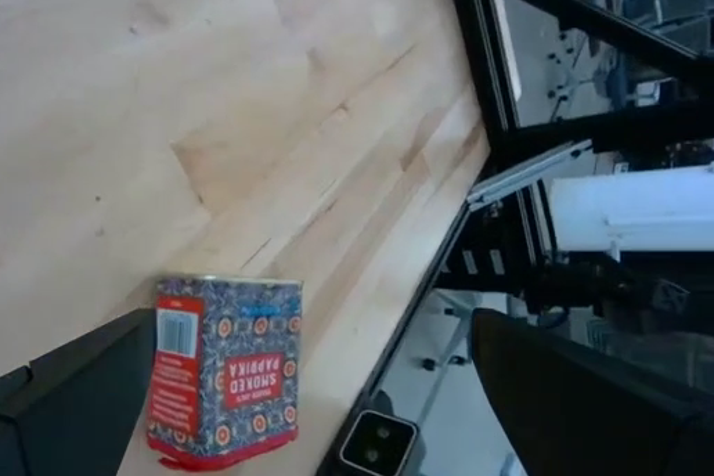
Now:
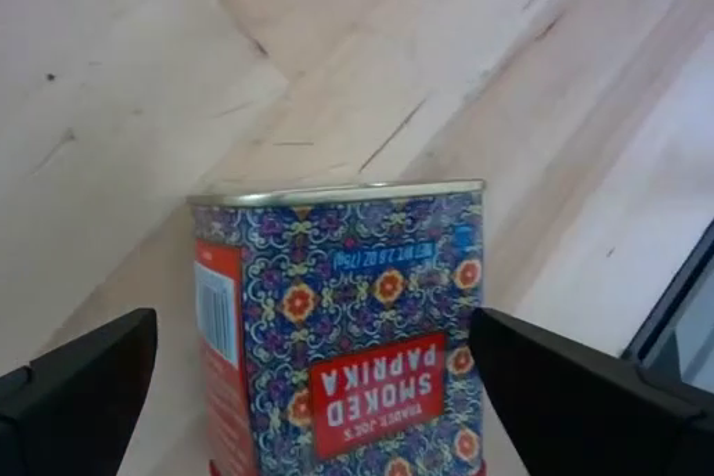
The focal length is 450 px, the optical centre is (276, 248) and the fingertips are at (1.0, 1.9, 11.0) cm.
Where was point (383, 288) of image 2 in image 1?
[259, 326]
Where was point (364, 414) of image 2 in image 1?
[246, 389]
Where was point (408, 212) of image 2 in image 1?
[272, 291]
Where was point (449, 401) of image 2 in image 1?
[283, 390]
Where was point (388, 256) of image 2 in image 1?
[262, 311]
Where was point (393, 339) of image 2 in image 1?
[261, 352]
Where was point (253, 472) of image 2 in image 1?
[196, 412]
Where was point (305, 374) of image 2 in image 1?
[223, 363]
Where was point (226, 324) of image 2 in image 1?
[188, 336]
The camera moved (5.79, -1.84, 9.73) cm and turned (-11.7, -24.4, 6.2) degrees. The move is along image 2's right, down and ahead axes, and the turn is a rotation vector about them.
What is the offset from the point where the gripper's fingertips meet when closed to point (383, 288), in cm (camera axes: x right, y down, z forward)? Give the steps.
Match in image 1: (259, 326)
Lens distortion: small
With the camera's turn undone = (259, 326) rotated by (11.7, 24.4, -6.2) degrees = (463, 225)
Parallax in x = 463 - 383 = 80 px
Pixels from centre = 463 - 276 = 187 px
Depth = (focal length * move right - pixels from centre * move ahead) / parallax = (450 * 5.79 - 187 * 9.73) / 80 = (2605.5 - 1819.51) / 80 = 785.99 / 80 = 9.8 cm
Right of the camera = (x - centre x) * depth / focal length = (383 - 276) * 9.8 / 450 = 2.3 cm
Down from the camera = (y - centre y) * depth / focal length = (288 - 248) * 9.8 / 450 = 0.9 cm
From the fingertips = (right, down, depth) - fingertips = (2.3, 0.9, 9.8) - (1.0, 1.9, 11.0) = (1.3, -1.0, -1.2) cm
Would closing now pinch that exact spot? maybe
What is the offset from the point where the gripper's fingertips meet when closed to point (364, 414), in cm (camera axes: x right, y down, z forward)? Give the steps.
Match in image 1: (246, 389)
Lens distortion: small
With the camera's turn undone = (246, 389) rotated by (11.7, 24.4, -6.2) degrees = (454, 290)
Parallax in y = 290 - 414 = -124 px
Pixels from centre = 290 - 248 = 42 px
Depth = (focal length * move down - pixels from centre * move ahead) / parallax = (450 * (-1.84) - 42 * 9.73) / (-124) = (-828 - 408.66) / (-124) = -1236.66 / (-124) = 10.0 cm
Right of the camera = (x - centre x) * depth / focal length = (364 - 276) * 10.0 / 450 = 2.0 cm
Down from the camera = (y - centre y) * depth / focal length = (414 - 248) * 10.0 / 450 = 3.7 cm
From the fingertips = (right, down, depth) - fingertips = (2.0, 3.7, 10.0) - (1.0, 1.9, 11.0) = (1.0, 1.8, -1.0) cm
Would closing now pinch that exact spot? maybe
